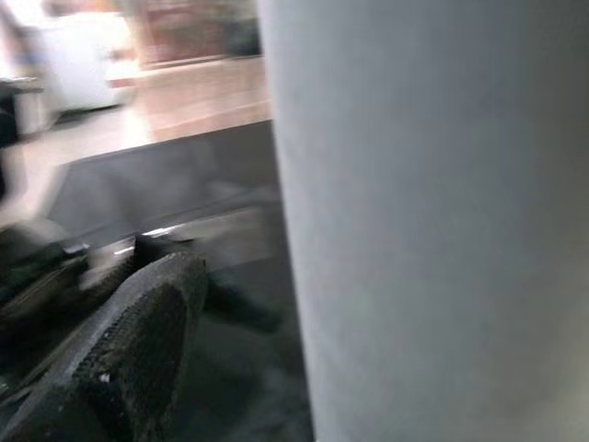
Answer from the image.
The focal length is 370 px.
Point 158,375 sits 6.8 cm from the camera.
In camera coordinates, point 61,372 has a depth of 6.2 cm.
Measured from the camera, point 176,351 is 7.4 cm away.
Point 68,366 lies at roughly 6.3 cm from the camera.
